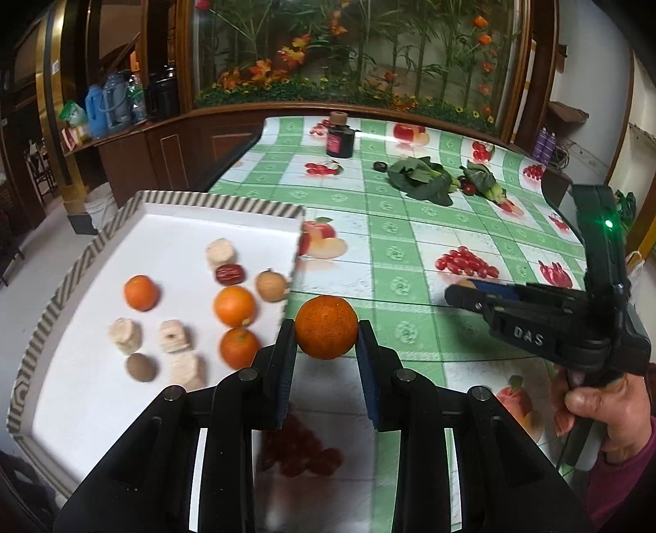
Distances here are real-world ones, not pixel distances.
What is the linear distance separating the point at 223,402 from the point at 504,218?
0.489m

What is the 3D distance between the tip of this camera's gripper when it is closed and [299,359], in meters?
0.066

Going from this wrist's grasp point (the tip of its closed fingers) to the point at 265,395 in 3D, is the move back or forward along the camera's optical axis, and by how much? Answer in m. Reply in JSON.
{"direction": "back", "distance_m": 0.059}

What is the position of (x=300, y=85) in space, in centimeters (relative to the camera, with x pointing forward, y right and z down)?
(101.4, -12.2, -90.9)

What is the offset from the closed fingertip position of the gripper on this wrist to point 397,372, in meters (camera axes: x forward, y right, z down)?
(-0.052, 0.025, 0.000)

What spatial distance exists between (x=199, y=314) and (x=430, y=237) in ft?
0.909

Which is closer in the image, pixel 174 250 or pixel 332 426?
pixel 332 426

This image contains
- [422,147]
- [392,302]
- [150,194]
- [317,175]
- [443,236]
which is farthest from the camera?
[422,147]

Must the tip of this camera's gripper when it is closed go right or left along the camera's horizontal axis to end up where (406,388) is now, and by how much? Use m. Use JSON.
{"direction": "right", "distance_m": 0.026}

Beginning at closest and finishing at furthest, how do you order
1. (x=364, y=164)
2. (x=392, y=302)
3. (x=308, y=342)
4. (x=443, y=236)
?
(x=308, y=342) < (x=392, y=302) < (x=443, y=236) < (x=364, y=164)

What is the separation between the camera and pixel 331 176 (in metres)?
0.401

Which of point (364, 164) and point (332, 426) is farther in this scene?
point (364, 164)

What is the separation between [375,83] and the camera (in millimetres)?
1004

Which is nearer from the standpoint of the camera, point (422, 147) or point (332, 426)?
point (332, 426)

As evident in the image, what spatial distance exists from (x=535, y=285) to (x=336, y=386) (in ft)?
0.641

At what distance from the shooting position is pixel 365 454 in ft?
0.438

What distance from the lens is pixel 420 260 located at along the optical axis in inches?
10.69

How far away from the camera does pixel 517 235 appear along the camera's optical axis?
1.109 ft

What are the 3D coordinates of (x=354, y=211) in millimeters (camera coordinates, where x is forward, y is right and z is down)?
(331, 38, -76)

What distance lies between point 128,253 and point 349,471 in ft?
0.981

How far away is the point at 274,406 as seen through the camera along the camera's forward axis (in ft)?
0.227

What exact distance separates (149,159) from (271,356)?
1.424 meters

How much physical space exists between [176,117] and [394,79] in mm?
1129

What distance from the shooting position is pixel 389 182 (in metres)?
0.408

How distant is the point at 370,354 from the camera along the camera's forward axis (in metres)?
0.091

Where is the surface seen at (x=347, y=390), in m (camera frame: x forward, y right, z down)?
(0.167, 0.016, 0.088)

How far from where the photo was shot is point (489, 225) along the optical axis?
1.129ft
